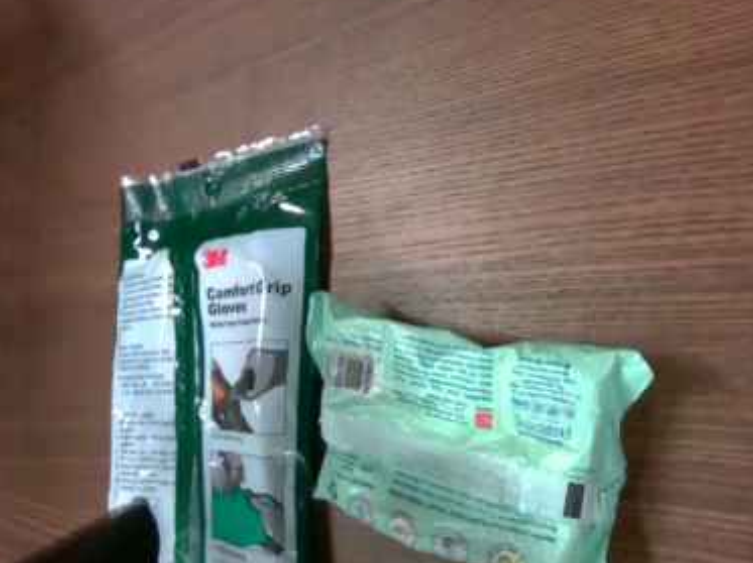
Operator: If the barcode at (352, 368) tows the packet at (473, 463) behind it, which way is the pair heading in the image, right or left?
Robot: Left.
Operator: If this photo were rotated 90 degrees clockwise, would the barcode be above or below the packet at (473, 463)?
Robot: Above.
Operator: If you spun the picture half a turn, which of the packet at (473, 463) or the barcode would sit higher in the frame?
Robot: The packet.
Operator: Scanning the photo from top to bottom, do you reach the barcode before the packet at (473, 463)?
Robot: Yes.
